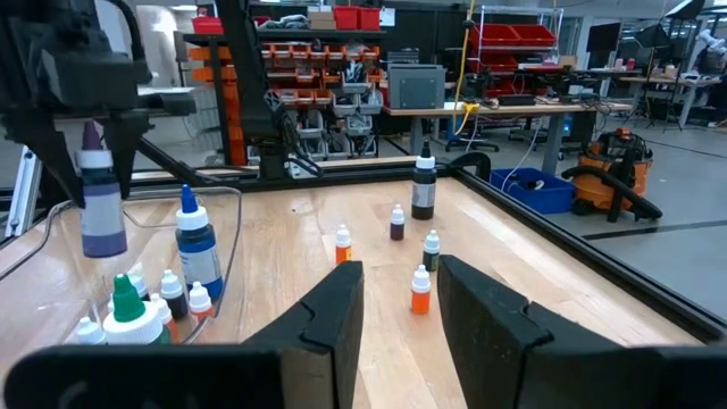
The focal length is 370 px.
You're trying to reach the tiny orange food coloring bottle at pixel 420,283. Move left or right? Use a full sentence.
To bring the tool in line with the tiny orange food coloring bottle at pixel 420,283, nudge it right.
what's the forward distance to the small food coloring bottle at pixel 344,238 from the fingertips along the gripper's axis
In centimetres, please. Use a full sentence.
The approach-axis offset between the TCP and the small food coloring bottle at pixel 344,238 is 30.1 centimetres.
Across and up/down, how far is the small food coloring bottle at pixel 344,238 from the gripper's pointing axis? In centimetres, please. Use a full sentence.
To line the gripper up with the small food coloring bottle at pixel 344,238 in its own frame, it should move 3.5 centimetres to the left and 13.3 centimetres down.
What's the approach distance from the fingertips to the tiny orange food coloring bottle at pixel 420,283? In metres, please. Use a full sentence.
For the fingertips to be even with the tiny orange food coloring bottle at pixel 420,283, the arm must advance 0.208 metres.
